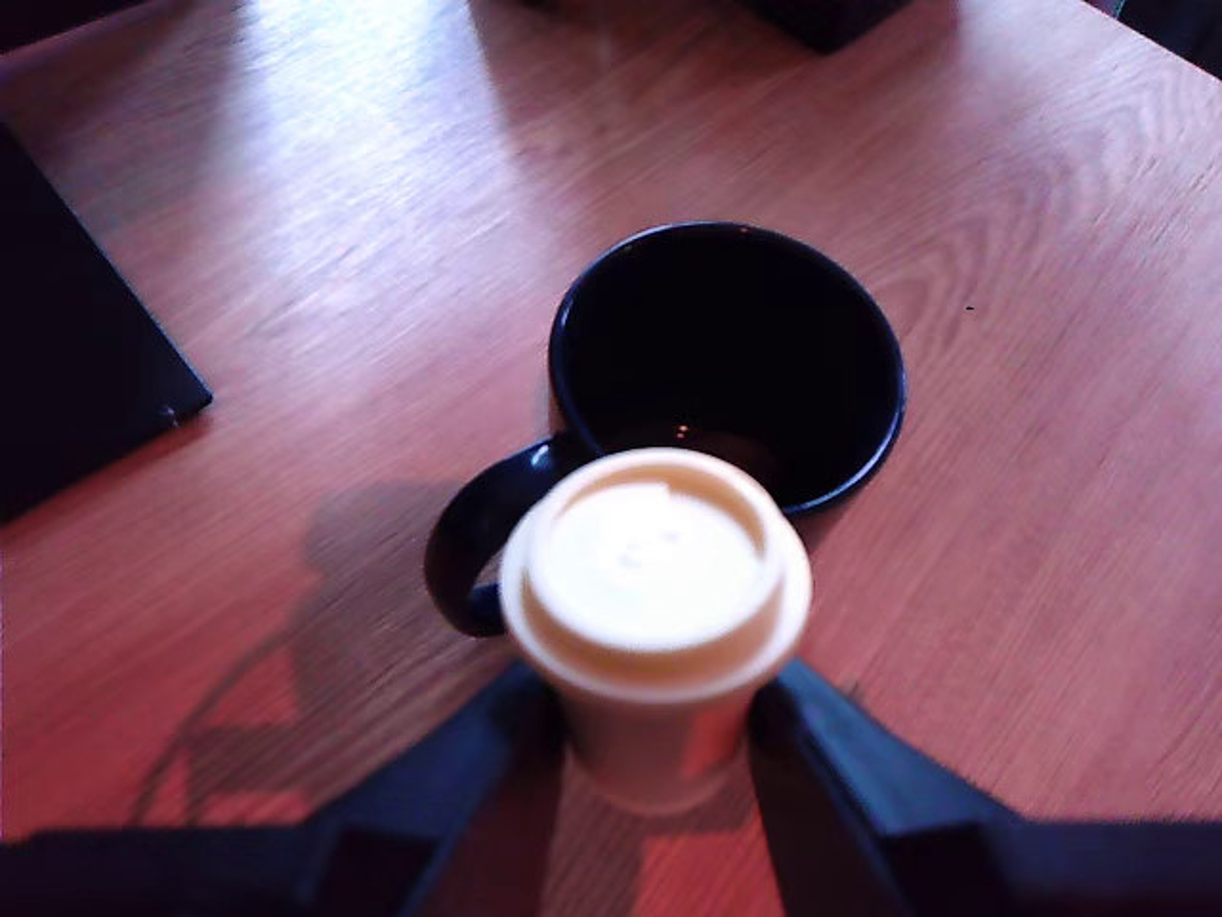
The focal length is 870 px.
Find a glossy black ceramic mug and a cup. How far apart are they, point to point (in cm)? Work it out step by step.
Glossy black ceramic mug: pixel (718, 339), depth ~ 24.6 cm
Cup: pixel (655, 577), depth ~ 9.0 cm
Gap across the image ~ 5.4 cm
Depth gap = 24.6 - 9.0 = 15.6 cm
Distance = sqrt(gap across the image**2 + depth gap**2) = sqrt(5.4**2 + 15.6**2) = 16.5 cm
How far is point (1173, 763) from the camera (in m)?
0.253
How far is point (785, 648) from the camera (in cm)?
9.0
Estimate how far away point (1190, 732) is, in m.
0.258
